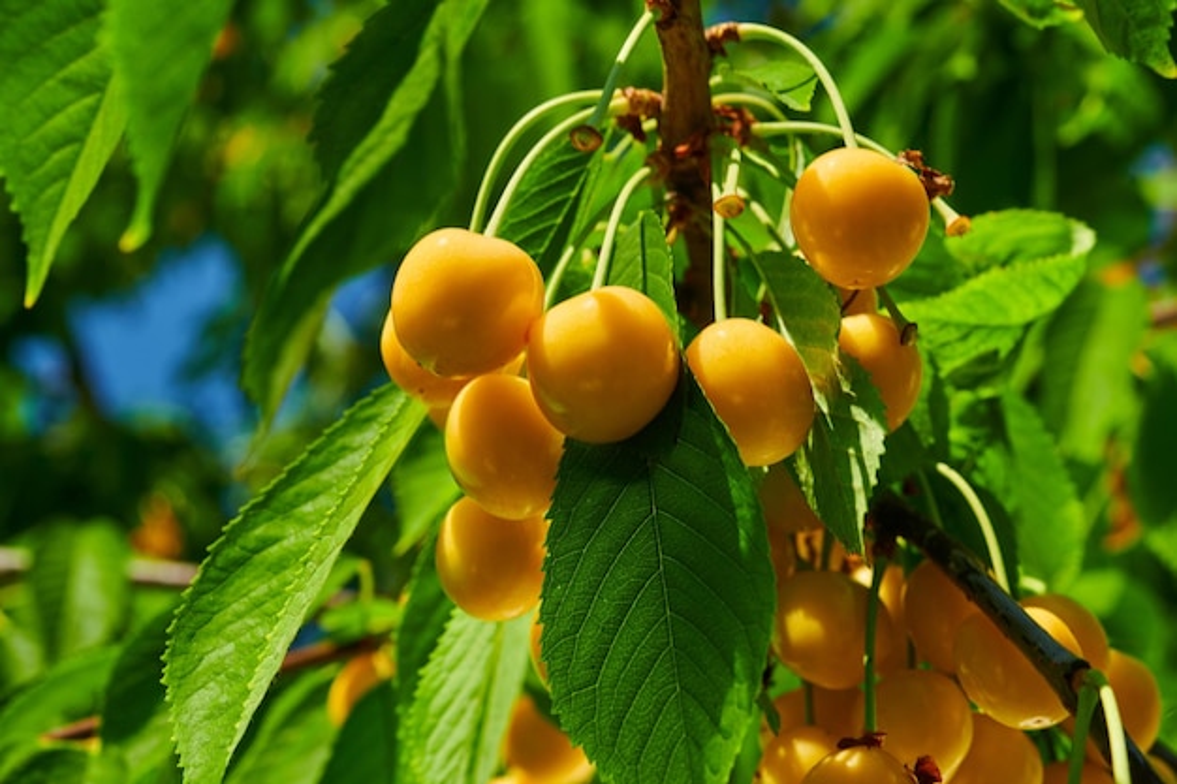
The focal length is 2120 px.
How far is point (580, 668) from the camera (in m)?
0.296
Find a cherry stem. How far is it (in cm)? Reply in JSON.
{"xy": [871, 643], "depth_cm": 31.7}
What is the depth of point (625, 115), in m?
0.359
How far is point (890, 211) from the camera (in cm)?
30.2
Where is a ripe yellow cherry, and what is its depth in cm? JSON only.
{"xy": [602, 363], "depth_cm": 28.6}
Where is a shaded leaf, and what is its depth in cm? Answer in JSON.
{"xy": [845, 457], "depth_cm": 30.3}
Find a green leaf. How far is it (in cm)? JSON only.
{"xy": [1042, 499], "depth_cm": 42.6}
